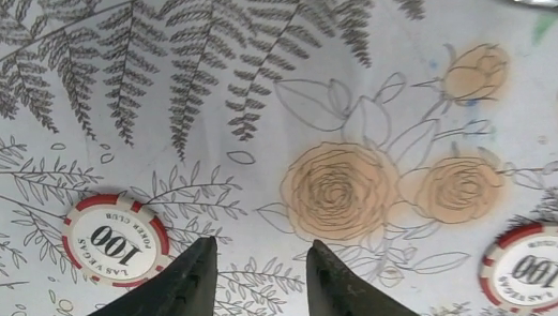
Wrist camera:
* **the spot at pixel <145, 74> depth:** 15 centimeters
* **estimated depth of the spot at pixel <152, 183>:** 16 centimeters
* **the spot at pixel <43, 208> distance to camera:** 17 centimeters
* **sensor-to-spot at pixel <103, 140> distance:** 15 centimeters
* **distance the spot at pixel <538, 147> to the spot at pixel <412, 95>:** 5 centimeters
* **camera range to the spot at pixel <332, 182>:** 16 centimeters
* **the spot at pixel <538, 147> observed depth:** 15 centimeters
